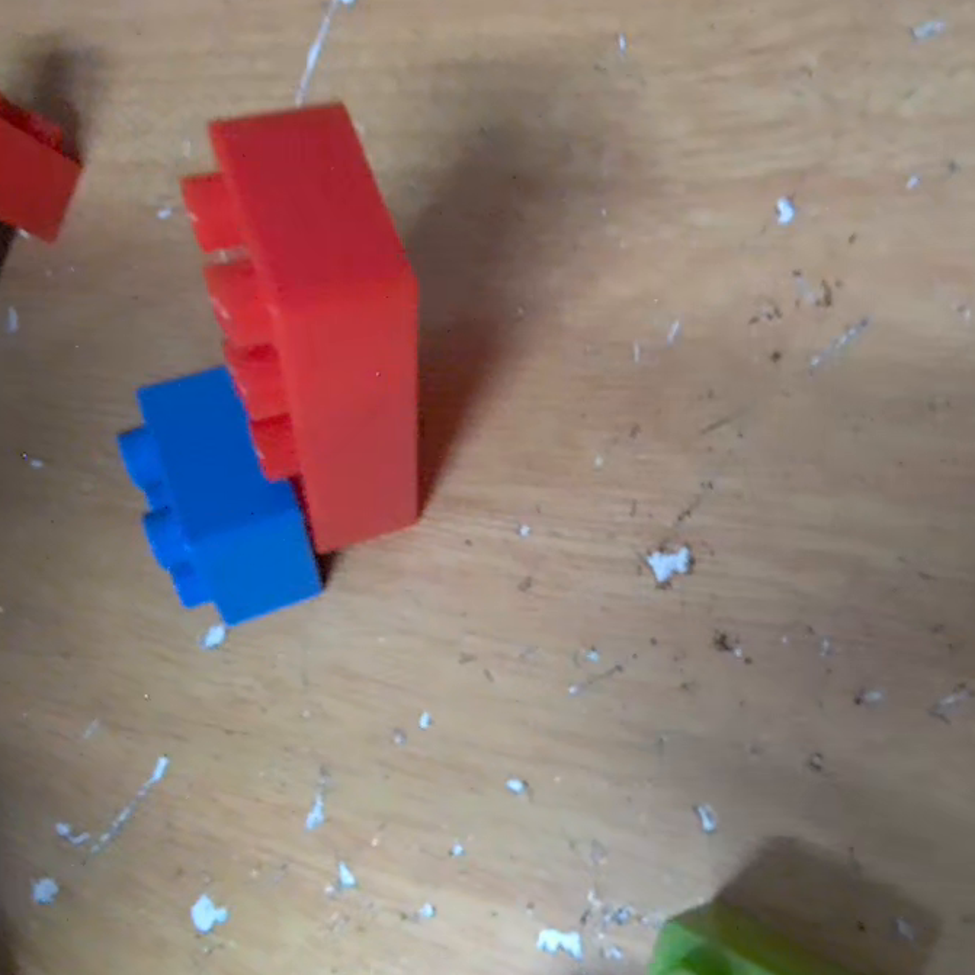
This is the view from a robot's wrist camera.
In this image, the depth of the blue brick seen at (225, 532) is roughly 16 centimeters.
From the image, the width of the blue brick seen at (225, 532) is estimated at 2 centimeters.
